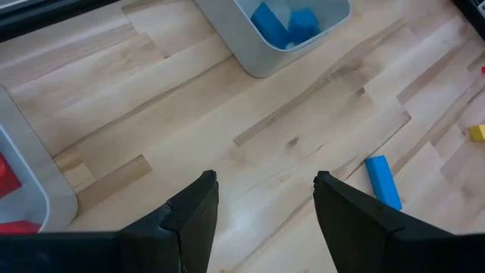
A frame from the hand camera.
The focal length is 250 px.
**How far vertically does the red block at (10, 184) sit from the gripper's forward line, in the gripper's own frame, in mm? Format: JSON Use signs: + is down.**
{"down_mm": 62}

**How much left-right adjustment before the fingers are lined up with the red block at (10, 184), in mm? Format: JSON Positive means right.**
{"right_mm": -228}

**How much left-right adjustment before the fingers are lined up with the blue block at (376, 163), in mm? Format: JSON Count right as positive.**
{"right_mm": 169}

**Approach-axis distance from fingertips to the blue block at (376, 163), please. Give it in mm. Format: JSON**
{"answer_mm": 206}

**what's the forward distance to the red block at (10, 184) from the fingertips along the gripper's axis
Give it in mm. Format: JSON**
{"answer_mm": 101}

